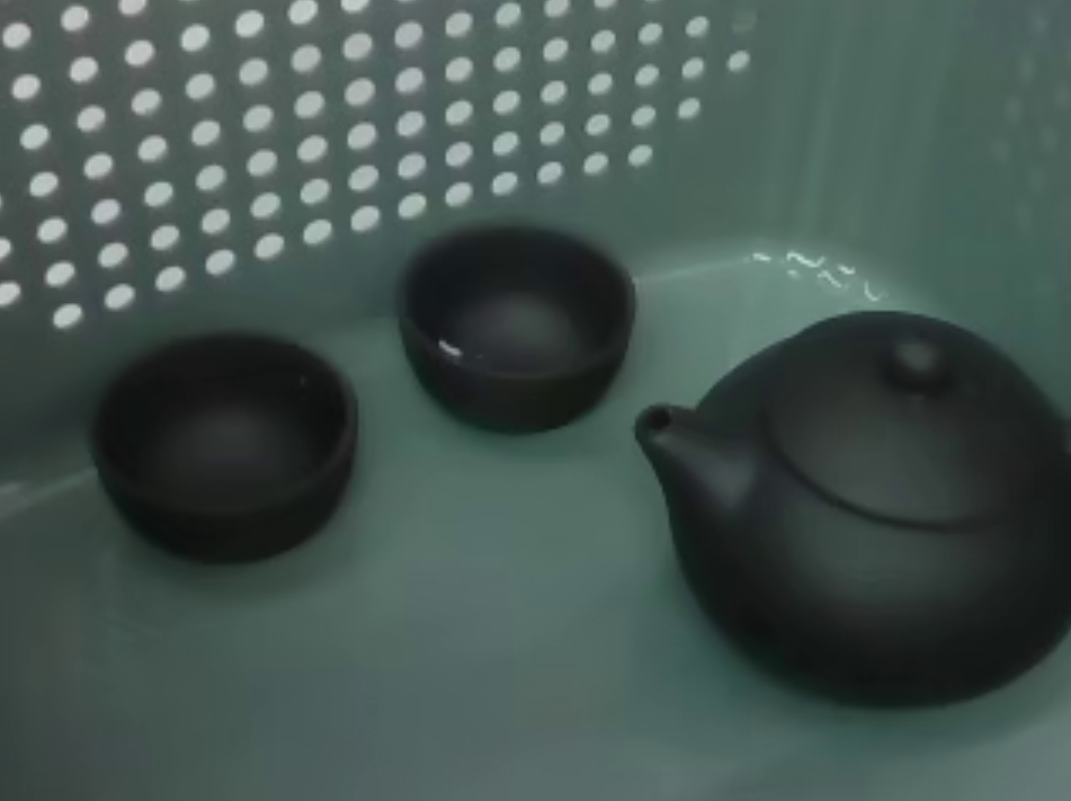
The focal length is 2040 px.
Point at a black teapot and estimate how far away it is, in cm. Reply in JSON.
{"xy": [883, 498], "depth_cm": 36.6}
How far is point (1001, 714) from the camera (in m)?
0.395
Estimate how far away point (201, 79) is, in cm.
36.2
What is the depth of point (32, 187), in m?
0.358
